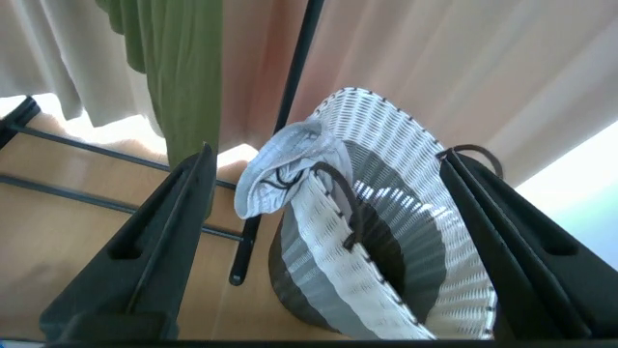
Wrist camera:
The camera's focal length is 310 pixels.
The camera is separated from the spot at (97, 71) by 80.8 centimeters.
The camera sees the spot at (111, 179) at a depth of 83.6 centimeters.
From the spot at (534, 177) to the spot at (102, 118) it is 129.2 centimeters.
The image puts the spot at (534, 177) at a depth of 93.0 centimeters.
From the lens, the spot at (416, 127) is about 67.9 centimeters away.
